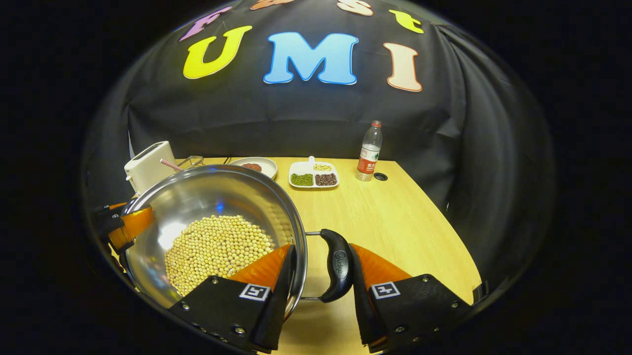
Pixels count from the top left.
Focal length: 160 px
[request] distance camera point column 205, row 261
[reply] 5.5 inches.
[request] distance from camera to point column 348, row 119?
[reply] 22.3 inches.
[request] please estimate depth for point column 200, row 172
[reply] 7.7 inches.
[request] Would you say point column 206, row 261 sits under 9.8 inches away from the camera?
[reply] Yep.
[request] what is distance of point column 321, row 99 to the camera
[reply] 20.4 inches.
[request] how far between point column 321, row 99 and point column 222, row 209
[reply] 20.6 inches.
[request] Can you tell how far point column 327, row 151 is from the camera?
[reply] 25.3 inches.
